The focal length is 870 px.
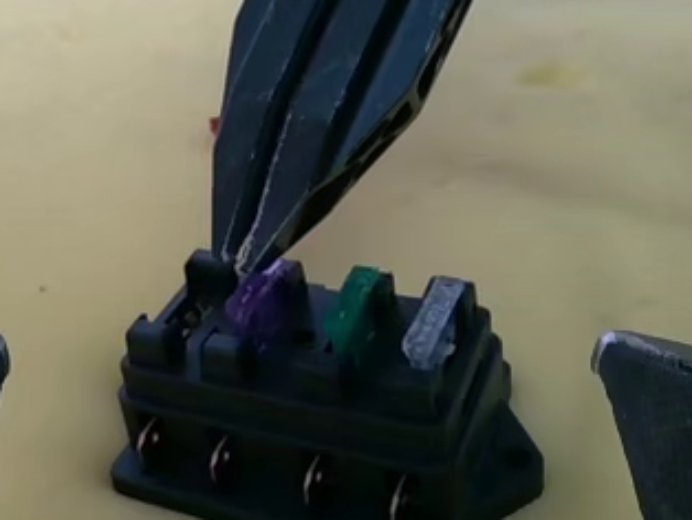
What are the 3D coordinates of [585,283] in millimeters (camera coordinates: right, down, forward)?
(53, 5, 205)

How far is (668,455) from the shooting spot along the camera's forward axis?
3.65 inches

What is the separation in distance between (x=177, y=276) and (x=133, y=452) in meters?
0.06

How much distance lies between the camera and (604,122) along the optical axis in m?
0.27

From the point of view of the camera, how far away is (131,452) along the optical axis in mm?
159

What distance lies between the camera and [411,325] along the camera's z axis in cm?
14.8

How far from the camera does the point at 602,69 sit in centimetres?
29.2

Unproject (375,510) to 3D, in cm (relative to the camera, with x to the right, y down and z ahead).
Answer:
(0.5, 4.2, 14.8)

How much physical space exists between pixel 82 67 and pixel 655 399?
24.9cm

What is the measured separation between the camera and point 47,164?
245 millimetres

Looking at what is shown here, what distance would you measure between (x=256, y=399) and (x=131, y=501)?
0.114ft

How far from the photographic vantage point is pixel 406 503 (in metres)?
0.14

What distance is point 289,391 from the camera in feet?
0.47

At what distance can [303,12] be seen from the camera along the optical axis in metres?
0.15

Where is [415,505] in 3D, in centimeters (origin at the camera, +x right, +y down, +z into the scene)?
(1.1, 4.1, 14.5)

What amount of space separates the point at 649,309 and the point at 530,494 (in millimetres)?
60

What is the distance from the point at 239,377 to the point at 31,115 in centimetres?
16.2
